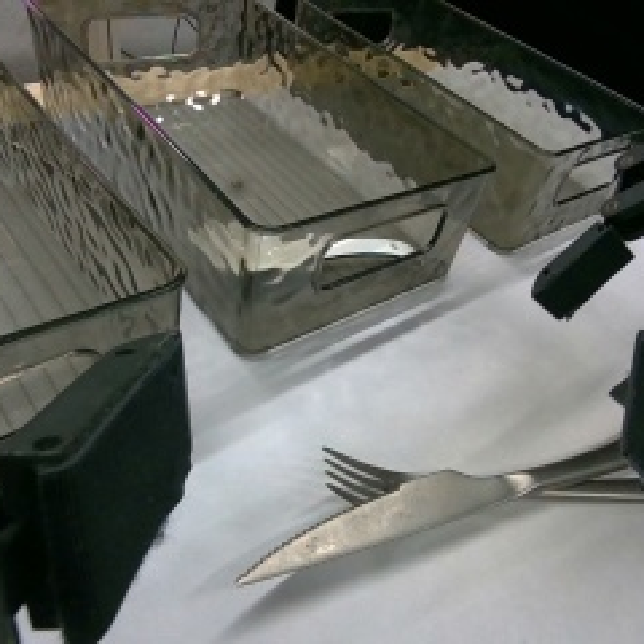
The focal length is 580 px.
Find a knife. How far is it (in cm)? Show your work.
Position in the image: (446, 495)
Endpoints: (418, 478), (432, 524)
Apparent span = sqrt((432 - 418)**2 + (524 - 478)**2) = 48 px
Actual span ~ 1.8 cm
Distance from the camera = focal length * actual span / apparent span = 580 * 1.8 / 48 = 21.8 cm
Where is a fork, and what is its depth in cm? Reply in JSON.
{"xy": [363, 481], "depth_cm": 24.2}
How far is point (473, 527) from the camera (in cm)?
24.0
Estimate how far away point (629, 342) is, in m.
0.352
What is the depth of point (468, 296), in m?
0.349
